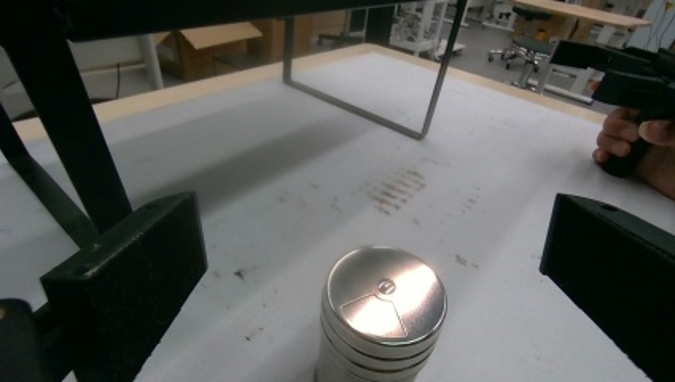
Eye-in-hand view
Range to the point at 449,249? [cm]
It's about 24.4 centimetres away.

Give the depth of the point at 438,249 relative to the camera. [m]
Roughly 0.243 metres.

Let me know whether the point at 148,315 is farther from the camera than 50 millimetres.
yes

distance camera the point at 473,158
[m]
It's 0.353 metres away.

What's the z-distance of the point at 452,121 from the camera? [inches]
I'd say 16.5 inches.

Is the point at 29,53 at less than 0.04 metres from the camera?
no

